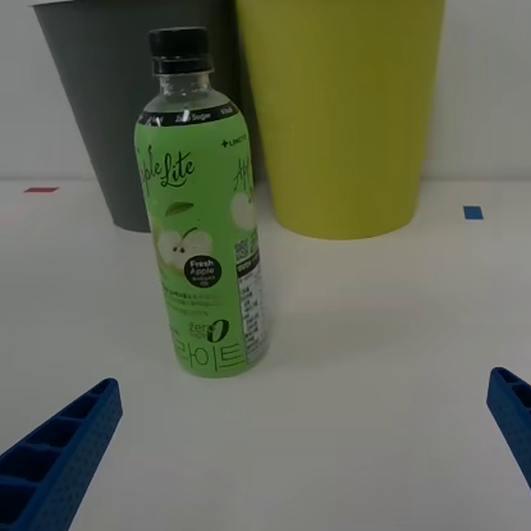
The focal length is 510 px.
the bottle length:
20.4 cm
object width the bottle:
6.0 cm
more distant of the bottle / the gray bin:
the gray bin
